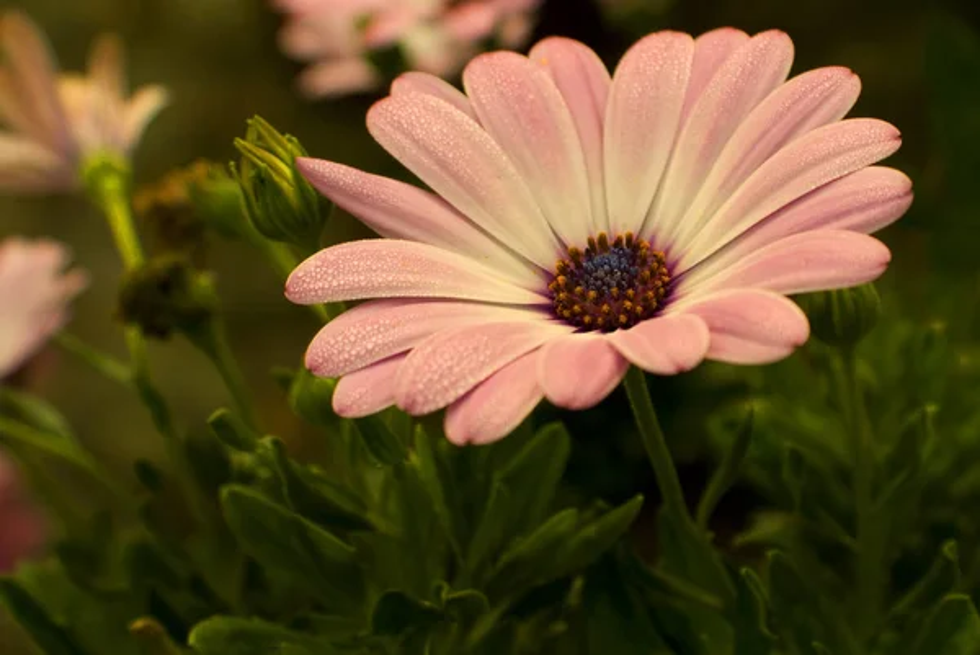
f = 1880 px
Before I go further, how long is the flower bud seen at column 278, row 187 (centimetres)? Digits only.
1.4
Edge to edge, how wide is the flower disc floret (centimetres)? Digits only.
1.2
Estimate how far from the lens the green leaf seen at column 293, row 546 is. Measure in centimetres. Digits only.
20.2
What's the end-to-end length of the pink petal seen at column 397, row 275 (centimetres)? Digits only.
2.4
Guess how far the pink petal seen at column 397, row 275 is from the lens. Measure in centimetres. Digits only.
17.9
